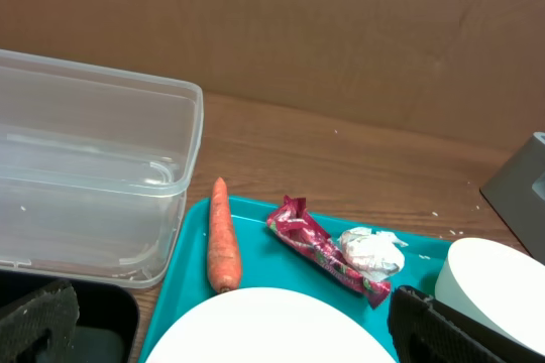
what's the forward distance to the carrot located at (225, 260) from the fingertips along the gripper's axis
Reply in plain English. The gripper's remaining advance to be level with the carrot located at (225, 260) is 14.2 centimetres.
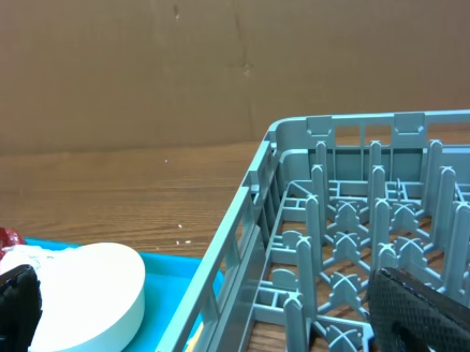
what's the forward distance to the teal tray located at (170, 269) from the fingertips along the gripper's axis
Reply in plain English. The gripper's remaining advance to be level with the teal tray located at (170, 269) is 21.0 centimetres.
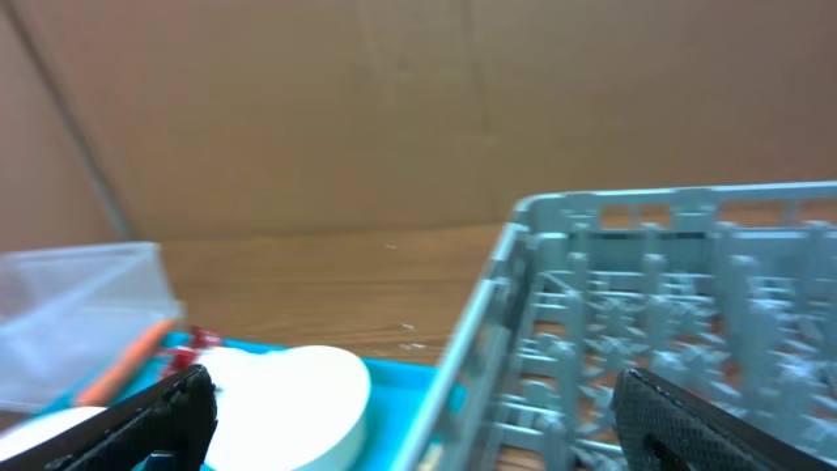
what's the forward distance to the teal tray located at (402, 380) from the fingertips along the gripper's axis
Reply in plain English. The gripper's remaining advance to be level with the teal tray located at (402, 380) is 20.7 centimetres.
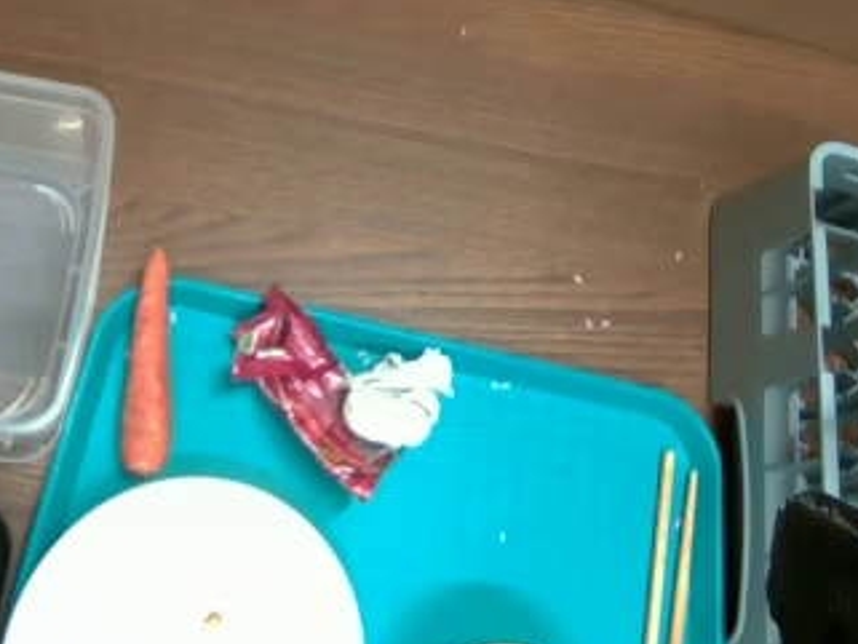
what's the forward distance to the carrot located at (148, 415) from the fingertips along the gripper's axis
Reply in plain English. The gripper's remaining advance to be level with the carrot located at (148, 415) is 31.4 centimetres.
